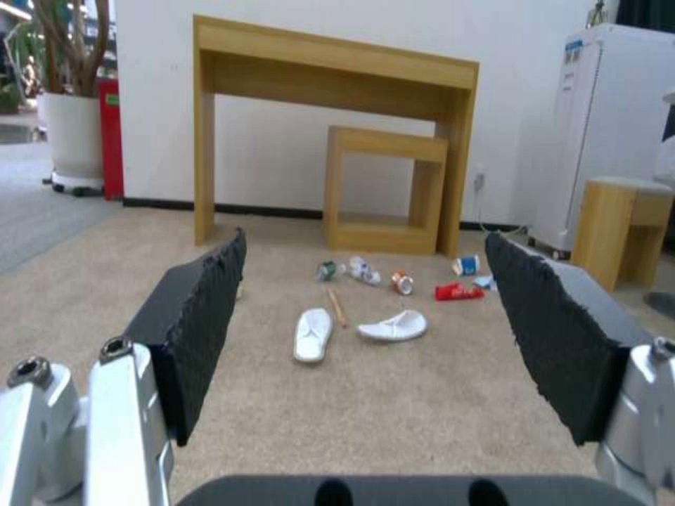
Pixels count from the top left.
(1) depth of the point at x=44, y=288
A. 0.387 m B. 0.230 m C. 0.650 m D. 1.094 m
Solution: D
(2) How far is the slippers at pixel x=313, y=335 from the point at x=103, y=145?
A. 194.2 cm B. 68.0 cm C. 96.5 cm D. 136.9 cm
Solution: A
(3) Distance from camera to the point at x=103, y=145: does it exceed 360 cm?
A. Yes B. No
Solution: B
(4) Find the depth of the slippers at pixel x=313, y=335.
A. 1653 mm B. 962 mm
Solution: B
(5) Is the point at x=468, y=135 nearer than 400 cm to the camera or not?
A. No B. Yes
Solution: B
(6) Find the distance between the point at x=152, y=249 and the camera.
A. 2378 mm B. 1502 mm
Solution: B
